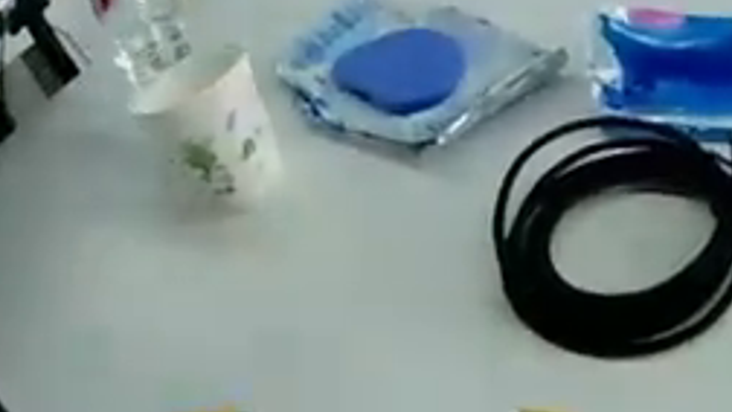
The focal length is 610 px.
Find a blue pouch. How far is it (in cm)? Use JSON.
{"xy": [721, 65], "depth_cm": 27.4}
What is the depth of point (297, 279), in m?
0.294
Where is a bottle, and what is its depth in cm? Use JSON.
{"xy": [123, 1], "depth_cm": 37.9}
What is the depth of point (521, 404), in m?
0.199
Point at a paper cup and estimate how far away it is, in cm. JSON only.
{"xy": [216, 129], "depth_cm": 32.5}
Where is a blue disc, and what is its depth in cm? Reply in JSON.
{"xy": [405, 71], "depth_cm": 39.4}
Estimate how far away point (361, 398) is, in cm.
22.5
